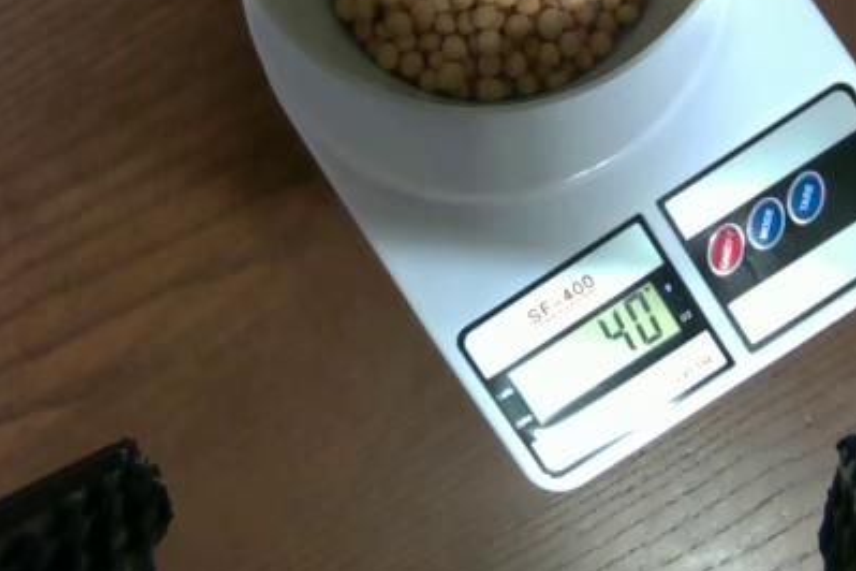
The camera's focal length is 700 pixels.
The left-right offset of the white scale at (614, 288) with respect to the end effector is four centimetres to the right.
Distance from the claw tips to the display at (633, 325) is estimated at twelve centimetres.
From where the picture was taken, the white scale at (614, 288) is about twenty-one centimetres away.
